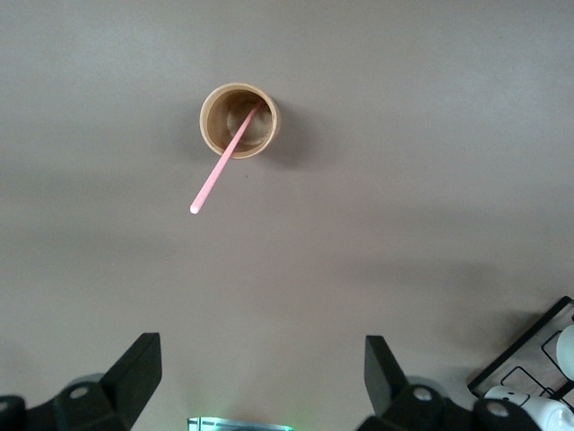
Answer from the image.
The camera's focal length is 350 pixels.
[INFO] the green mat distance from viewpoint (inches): not in frame
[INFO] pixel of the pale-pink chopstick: (216, 173)
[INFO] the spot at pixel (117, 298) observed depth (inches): 23
